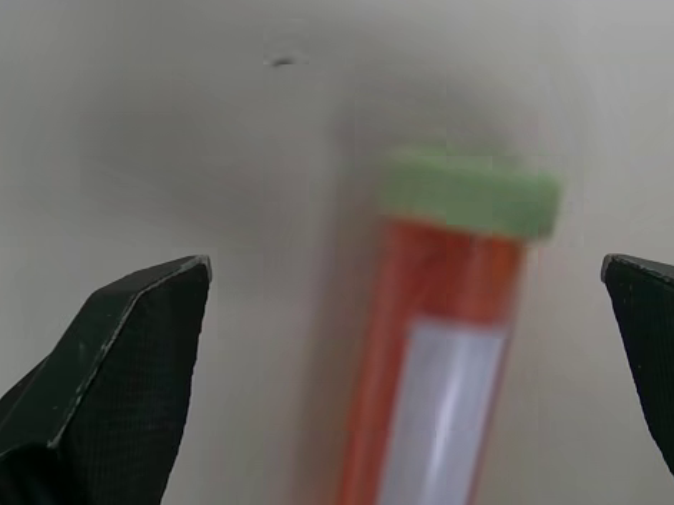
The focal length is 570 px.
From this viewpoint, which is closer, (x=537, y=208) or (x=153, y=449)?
(x=153, y=449)

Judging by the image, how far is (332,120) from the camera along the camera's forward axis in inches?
4.67

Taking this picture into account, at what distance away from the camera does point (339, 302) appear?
0.403 ft

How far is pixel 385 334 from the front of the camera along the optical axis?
0.11 metres

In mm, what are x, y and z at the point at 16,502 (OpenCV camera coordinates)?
(-32, 25, 57)

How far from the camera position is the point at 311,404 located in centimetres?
12.5

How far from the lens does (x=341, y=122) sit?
0.389 ft

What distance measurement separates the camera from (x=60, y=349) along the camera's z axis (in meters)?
0.07

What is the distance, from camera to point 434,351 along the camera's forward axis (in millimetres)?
109

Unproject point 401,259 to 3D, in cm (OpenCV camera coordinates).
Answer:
(1.3, 0.1, 11.2)

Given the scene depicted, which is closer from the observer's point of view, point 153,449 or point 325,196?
point 153,449

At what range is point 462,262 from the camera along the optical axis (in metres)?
0.11

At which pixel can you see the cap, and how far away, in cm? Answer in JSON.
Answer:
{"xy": [470, 192], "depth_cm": 10.4}

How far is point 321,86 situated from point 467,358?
63mm

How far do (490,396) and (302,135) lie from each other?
0.218ft

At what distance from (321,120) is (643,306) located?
0.233 ft
